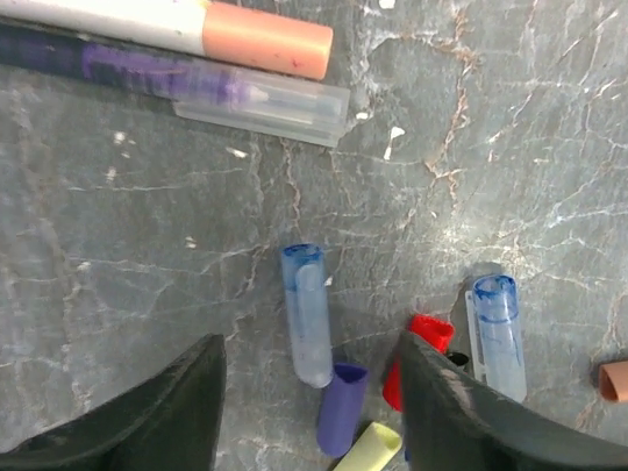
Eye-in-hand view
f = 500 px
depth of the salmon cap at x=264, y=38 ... 11.9 cm.
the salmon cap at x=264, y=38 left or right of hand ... Left.
